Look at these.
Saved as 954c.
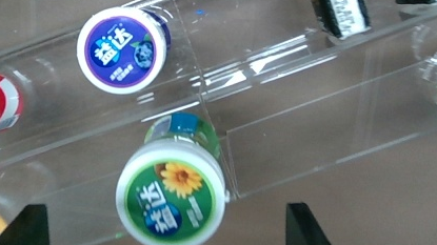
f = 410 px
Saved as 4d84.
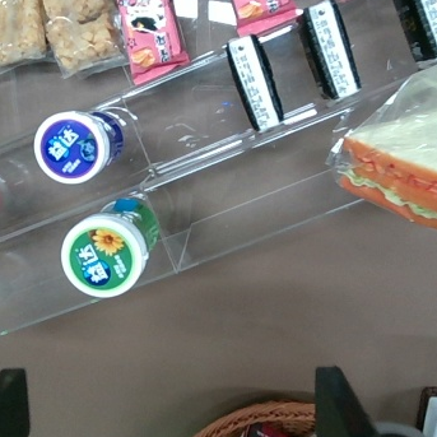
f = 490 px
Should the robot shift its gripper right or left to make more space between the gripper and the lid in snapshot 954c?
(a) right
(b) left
a

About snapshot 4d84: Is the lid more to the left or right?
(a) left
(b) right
a

